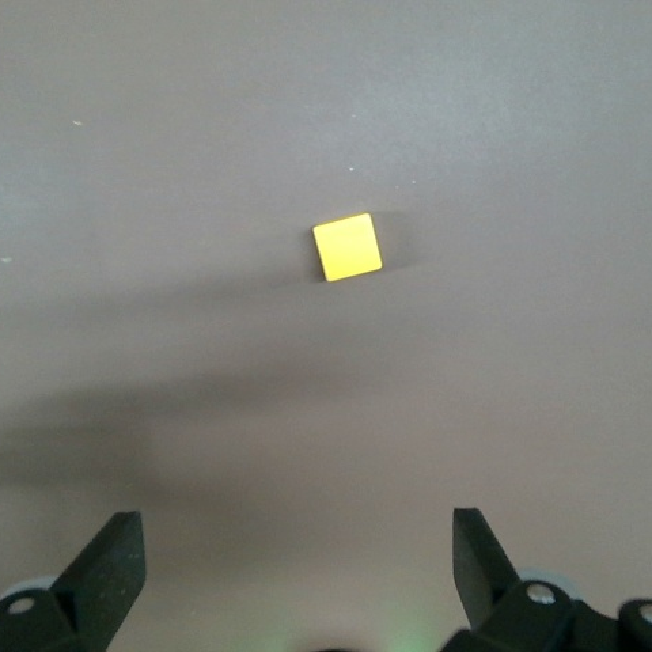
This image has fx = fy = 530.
**Question:** Looking at the yellow block at (347, 241), how wide is it? No need to be exact.
**Answer:** 5 cm

